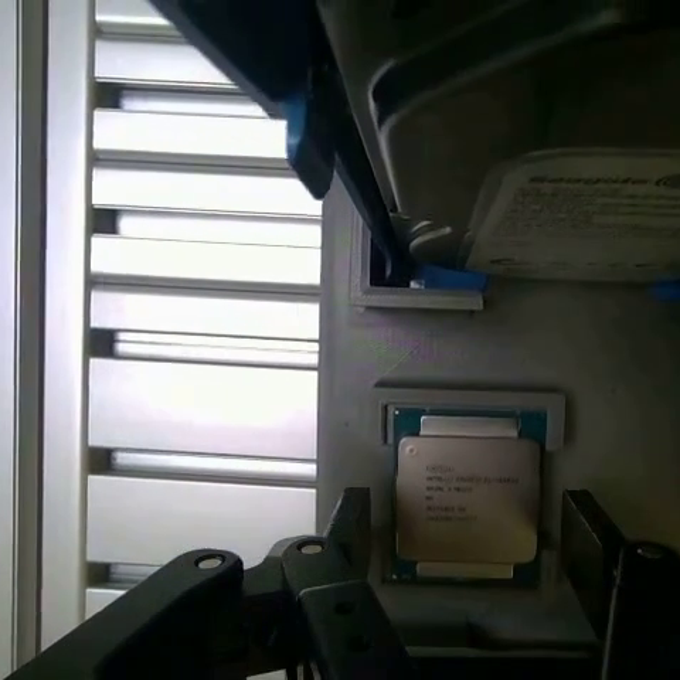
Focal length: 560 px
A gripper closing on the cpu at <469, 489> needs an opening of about 0.044 m.
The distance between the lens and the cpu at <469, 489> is 0.164 m.
